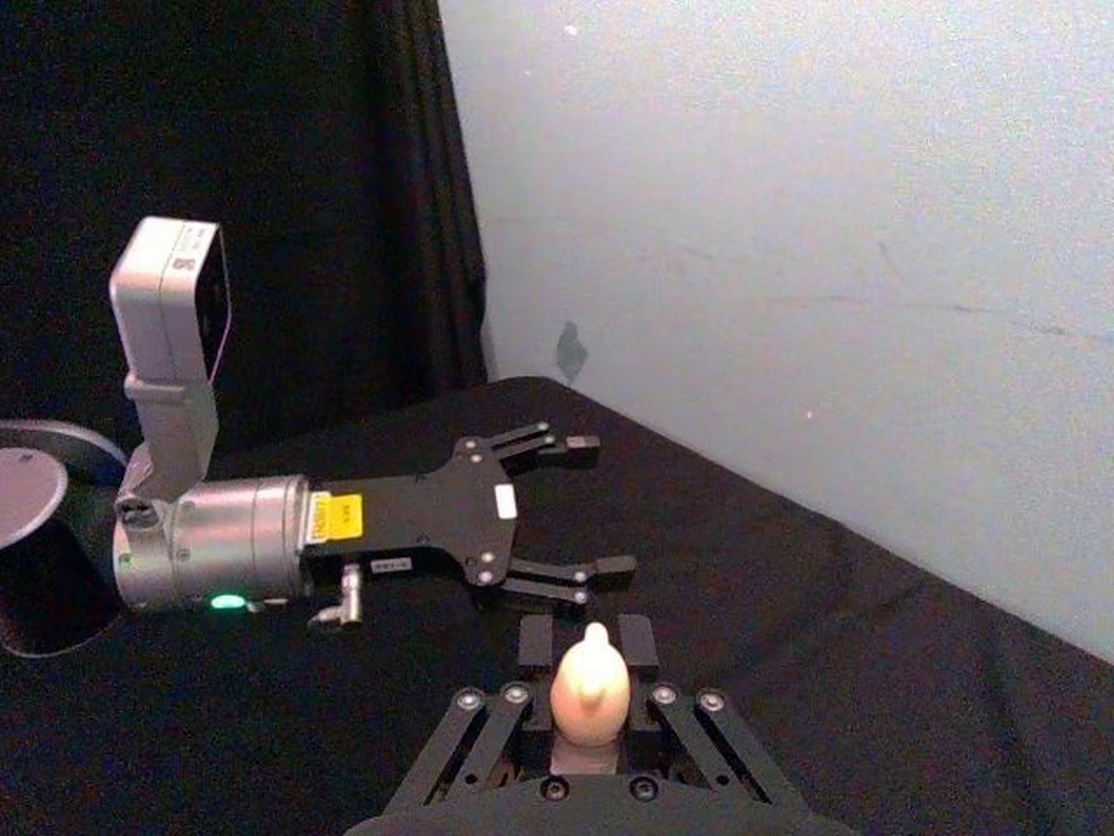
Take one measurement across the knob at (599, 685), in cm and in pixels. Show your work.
Actual size ≈ 1.5 cm
Endpoints: (554, 677), (631, 692)
Size in pixels = √((631 − 554)² + (692 − 677)²) = 78 px
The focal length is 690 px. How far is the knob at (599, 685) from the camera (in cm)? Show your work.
Depth = focal length × actual size ÷ size in pixels = 690 × 1.5 ÷ 78 = 13.3 cm
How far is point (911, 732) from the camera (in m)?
0.341
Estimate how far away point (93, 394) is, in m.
0.782
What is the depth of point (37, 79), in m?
0.675
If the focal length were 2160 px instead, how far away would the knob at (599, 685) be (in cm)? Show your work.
Depth = focal length × actual size ÷ size in pixels = 2160 × 1.5 ÷ 78 = 41.5 cm
